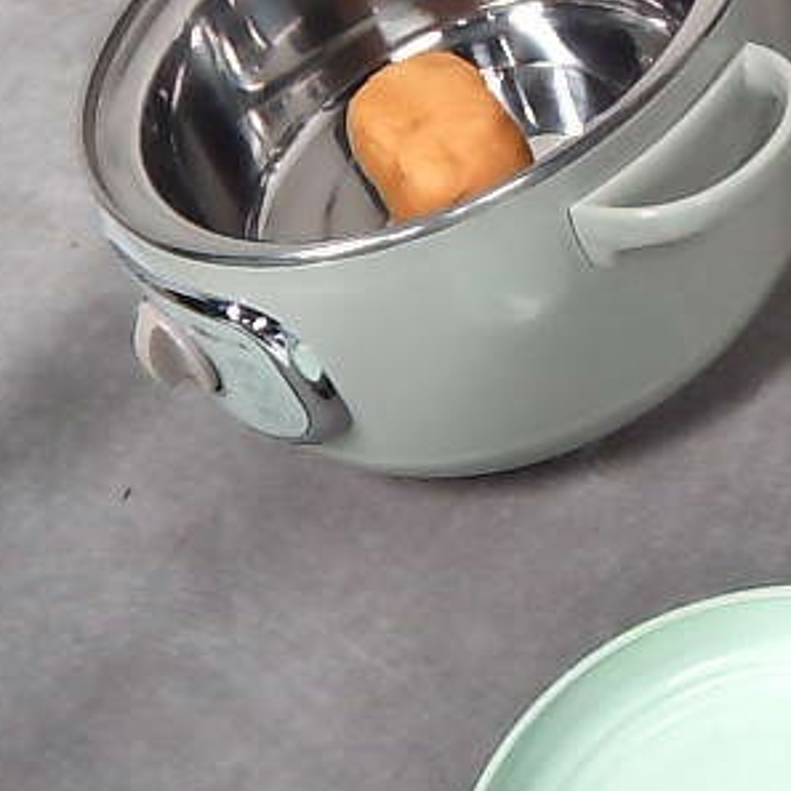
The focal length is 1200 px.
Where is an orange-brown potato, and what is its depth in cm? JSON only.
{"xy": [430, 131], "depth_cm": 41.2}
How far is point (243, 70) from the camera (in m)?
0.484
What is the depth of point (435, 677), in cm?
40.5
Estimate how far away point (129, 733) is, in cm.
44.0
